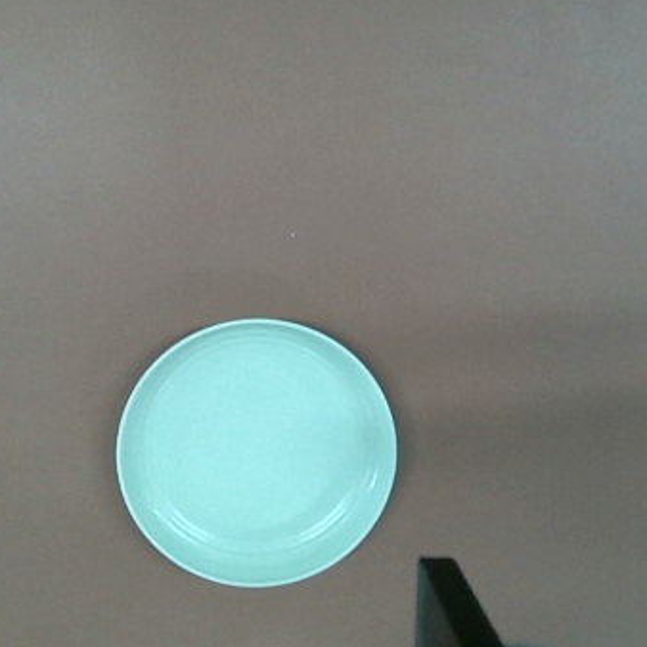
**Question:** Confirm or deny: the blue plate is wider than 100 mm. Yes or no?
**Answer:** Yes

**Question:** What is the depth value of the blue plate? [millimeters]
**Answer:** 542 mm

